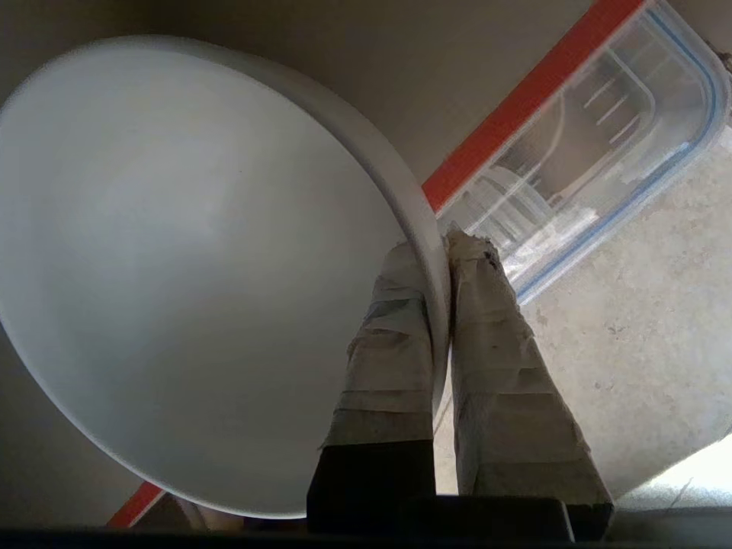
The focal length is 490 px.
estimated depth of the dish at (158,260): 7 inches
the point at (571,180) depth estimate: 13 inches
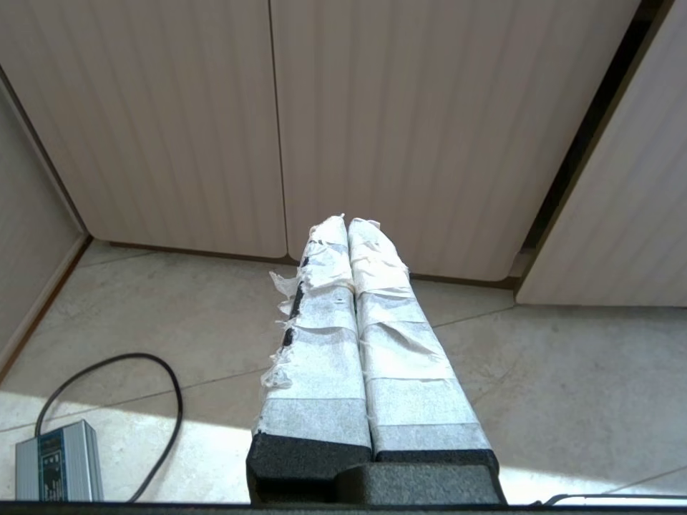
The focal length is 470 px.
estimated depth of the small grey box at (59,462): 26 inches
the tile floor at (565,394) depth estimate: 33 inches
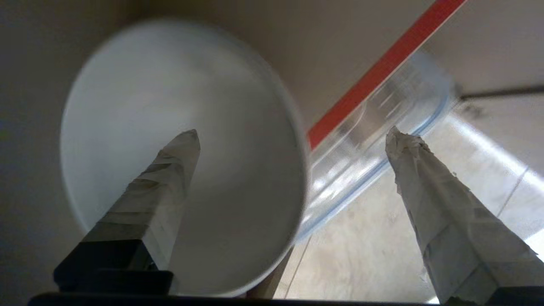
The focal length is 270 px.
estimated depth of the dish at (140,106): 6 inches
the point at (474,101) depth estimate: 15 inches
